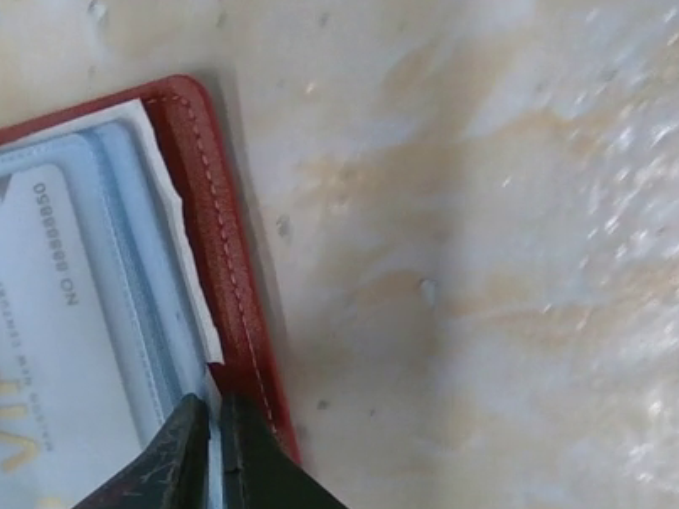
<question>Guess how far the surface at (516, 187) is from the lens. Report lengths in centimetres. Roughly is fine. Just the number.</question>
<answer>14</answer>
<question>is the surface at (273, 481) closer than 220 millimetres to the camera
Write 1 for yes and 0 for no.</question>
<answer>1</answer>
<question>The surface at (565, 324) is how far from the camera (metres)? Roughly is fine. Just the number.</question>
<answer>0.14</answer>
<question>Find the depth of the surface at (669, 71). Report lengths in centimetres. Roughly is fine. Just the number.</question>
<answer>13</answer>
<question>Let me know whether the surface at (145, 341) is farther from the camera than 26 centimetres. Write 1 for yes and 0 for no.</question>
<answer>0</answer>
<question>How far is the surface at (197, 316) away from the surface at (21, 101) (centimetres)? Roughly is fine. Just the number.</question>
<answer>6</answer>
